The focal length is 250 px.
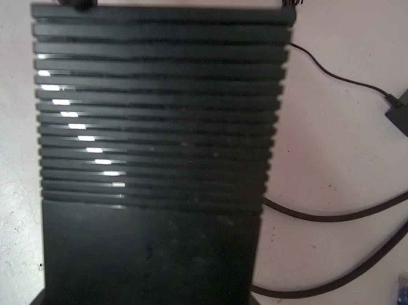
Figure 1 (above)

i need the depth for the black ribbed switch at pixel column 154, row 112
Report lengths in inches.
2.5 inches

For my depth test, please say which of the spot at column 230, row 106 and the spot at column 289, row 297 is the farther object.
the spot at column 289, row 297

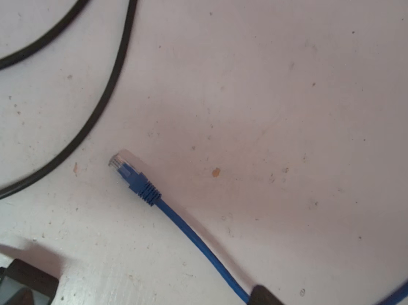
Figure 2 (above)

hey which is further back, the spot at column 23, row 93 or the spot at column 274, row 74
the spot at column 274, row 74

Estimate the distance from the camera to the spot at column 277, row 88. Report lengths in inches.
9.2 inches

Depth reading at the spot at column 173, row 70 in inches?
7.6 inches

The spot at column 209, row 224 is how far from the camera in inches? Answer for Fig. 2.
8.0 inches

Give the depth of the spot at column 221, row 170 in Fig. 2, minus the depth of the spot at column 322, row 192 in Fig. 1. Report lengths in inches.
-3.7 inches

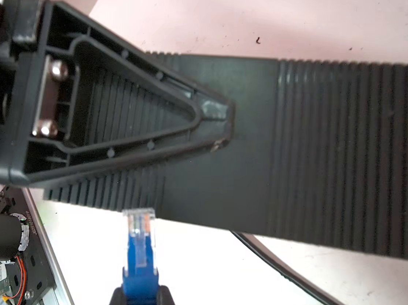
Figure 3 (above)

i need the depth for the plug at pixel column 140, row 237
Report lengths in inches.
3.3 inches

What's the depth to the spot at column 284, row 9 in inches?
11.9 inches

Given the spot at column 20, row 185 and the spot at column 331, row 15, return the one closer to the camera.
the spot at column 20, row 185

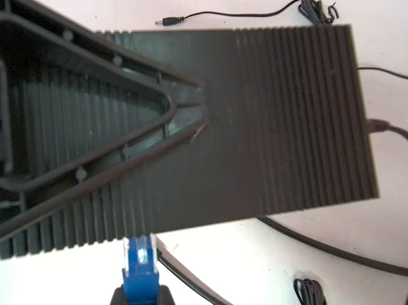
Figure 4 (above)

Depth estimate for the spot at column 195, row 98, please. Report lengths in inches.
3.3 inches

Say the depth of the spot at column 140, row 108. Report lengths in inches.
3.1 inches

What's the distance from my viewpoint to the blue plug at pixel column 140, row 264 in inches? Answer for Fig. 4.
3.3 inches

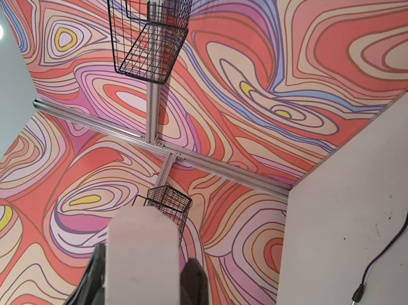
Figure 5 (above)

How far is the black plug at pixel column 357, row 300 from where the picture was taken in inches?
16.9 inches

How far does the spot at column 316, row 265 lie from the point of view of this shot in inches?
22.1 inches

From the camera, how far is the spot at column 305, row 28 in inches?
19.8 inches

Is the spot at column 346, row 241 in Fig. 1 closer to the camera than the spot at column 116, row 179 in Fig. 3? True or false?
false

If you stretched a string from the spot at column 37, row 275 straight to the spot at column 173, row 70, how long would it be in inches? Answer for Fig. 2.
6.7 inches

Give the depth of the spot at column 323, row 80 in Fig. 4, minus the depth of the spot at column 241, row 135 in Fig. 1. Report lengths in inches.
1.7 inches

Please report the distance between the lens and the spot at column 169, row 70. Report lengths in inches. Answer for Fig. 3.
3.7 inches

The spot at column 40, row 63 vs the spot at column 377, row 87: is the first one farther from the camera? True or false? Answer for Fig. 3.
false

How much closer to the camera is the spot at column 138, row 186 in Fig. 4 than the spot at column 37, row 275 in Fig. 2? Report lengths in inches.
2.5 inches

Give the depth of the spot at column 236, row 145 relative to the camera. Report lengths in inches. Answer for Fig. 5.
31.1 inches

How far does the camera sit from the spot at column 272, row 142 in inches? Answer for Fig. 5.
29.2 inches

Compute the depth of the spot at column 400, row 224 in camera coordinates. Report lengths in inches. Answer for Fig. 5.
16.5 inches

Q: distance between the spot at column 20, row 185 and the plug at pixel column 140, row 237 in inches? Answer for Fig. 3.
1.8 inches

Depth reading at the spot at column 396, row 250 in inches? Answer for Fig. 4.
9.7 inches

